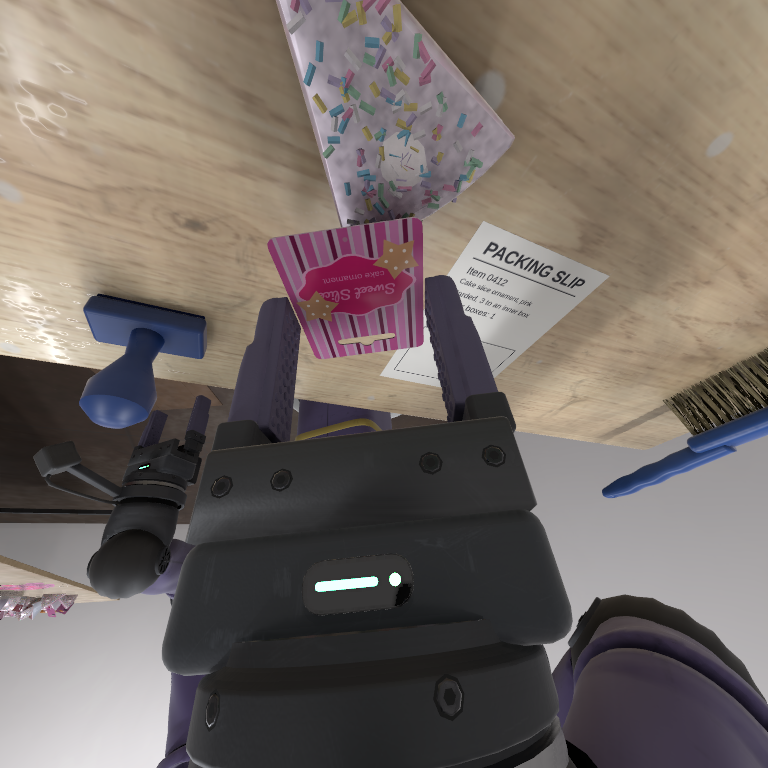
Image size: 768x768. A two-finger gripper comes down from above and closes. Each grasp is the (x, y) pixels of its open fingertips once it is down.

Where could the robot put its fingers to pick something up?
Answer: [[63, 368], [194, 381]]

